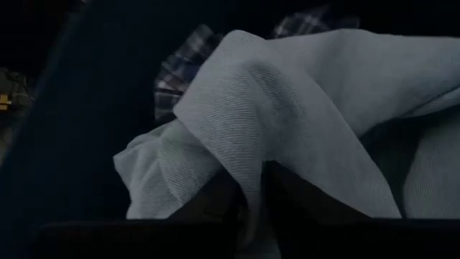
Input: Quick sanity check: is the grey garment seen at (286, 97) closer than 90 millimetres to the end effector tips? Write 1 for yes and 0 for no.
Output: 1
